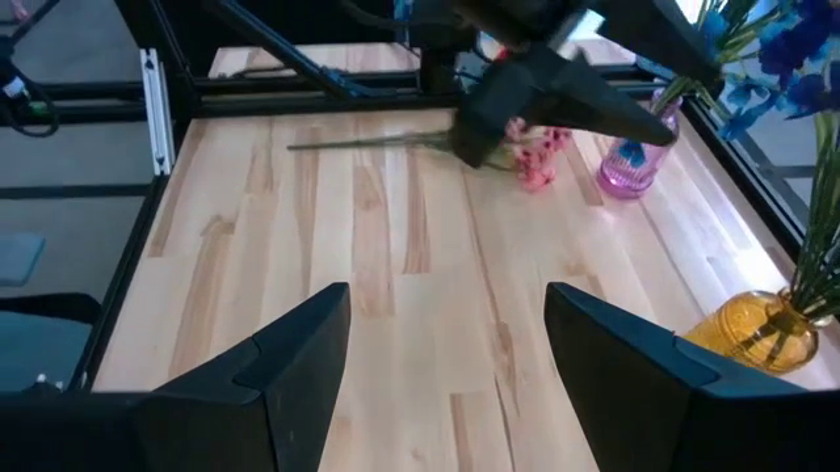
Suppose I mirror this picture across its vertical axis. Would the pink vase seen at column 637, row 164 then appear on the left or right? Answer: left
Which side should I shove the pink vase seen at column 637, row 164 from, right or left, so it slides out of the frame across the more distant side edge? Answer: right
Judging by the camera image, is 'the gripper is not to the right of the yellow vase seen at column 756, row 332' true or false? Answer: true
